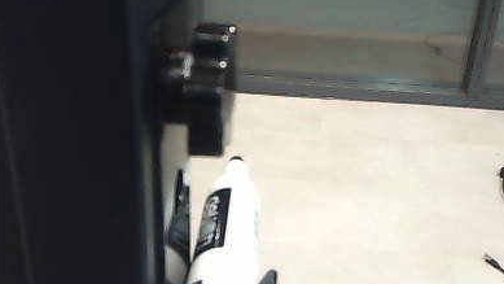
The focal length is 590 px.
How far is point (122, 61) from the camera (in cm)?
8.0
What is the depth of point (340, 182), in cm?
173.5
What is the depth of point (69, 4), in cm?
7.7
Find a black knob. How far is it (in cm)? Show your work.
Location: (197, 77)
Opposite edges: (198, 26), (198, 154)
Apparent size = 154 - 26 = 128 px
True size ≈ 2.1 cm
Distance from the camera = focal length * true size / apparent size = 590 * 2.1 / 128 = 9.7 cm
